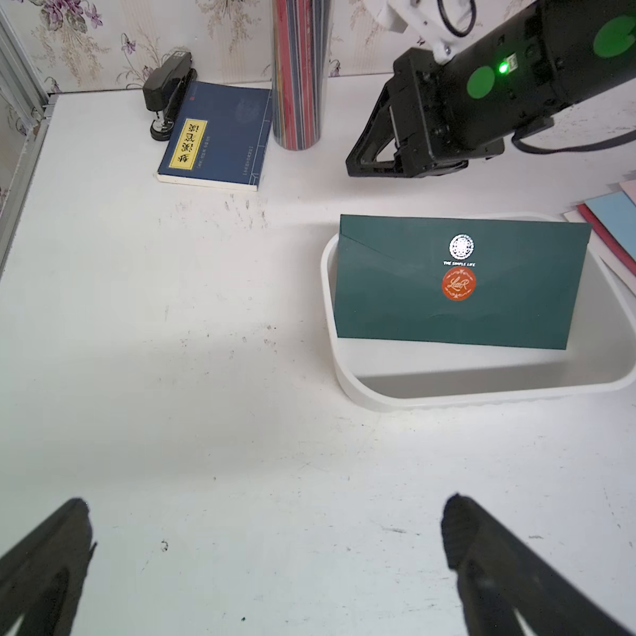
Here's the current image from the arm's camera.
Can you tell whether the green envelope @ <469, 281> is broader than 3 inches? -> Yes
If you measured the green envelope @ <469, 281> with a tape, what would you get along its longest side? -> About 8.0 inches
What distance is the yellow label @ <193, 129> from the camera at? -> About 19.0 inches
Depth to the white storage box @ <391, 374>, please. -> About 13.1 inches
